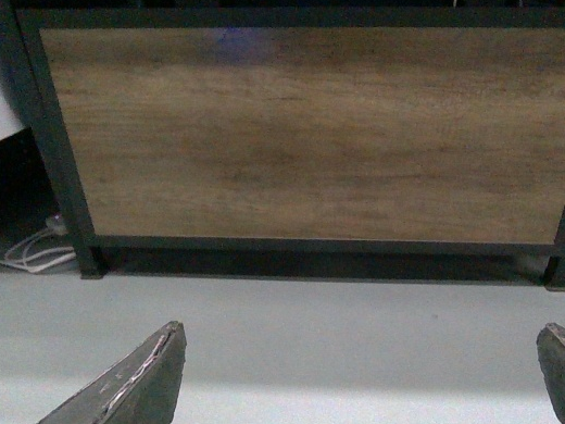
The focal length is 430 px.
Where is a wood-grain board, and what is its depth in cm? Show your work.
Position in the image: (302, 133)
Endpoints: (325, 238), (327, 28)
Span in the image = sqrt((327 - 325)**2 + (238 - 28)**2) = 210 px
Real span ~ 40.0 cm
Distance from the camera = focal length * real span / span in the image = 430 * 40.0 / 210 = 81.9 cm
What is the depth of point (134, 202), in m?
0.89
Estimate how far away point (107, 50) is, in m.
0.74
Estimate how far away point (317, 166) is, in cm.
83.1
